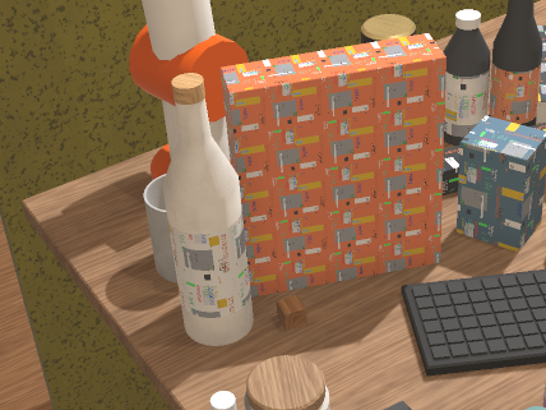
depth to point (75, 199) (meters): 1.38
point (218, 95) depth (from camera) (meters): 1.27
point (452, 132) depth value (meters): 1.41
